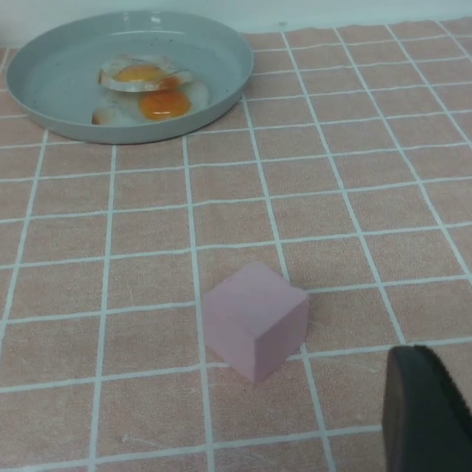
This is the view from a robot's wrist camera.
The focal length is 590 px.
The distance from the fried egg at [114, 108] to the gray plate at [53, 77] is 3.0 inches.
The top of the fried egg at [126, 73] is 0.9 inches above the tabletop.
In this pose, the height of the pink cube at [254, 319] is 1.4 inches.
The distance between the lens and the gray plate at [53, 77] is 18.6 inches.
